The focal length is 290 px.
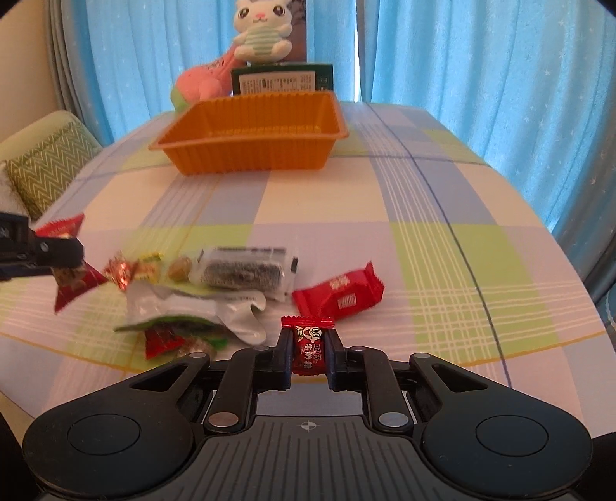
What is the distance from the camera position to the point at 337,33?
2.063ft

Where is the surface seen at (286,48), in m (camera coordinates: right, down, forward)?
(-0.043, -0.399, 0.471)

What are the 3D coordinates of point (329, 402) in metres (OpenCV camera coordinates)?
(0.014, 0.095, 0.165)

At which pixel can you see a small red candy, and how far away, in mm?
(308, 349), 117 mm

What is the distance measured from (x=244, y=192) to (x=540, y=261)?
1.208 feet

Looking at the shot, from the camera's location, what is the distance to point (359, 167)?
40.2 centimetres

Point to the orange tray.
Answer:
(251, 134)

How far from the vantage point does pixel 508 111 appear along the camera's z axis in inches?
25.92

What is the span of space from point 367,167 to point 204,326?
1.044 ft

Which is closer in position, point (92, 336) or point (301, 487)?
point (301, 487)

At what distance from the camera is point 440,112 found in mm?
751

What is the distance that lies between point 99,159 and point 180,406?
0.653 m

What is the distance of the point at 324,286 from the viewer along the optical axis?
0.687 ft

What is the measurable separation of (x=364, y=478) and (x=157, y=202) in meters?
0.390

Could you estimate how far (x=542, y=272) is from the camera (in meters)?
0.242

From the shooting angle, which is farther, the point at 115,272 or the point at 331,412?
the point at 115,272

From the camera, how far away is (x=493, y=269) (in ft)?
0.815

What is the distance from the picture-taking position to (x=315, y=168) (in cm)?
39.5

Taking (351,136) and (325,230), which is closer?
(325,230)
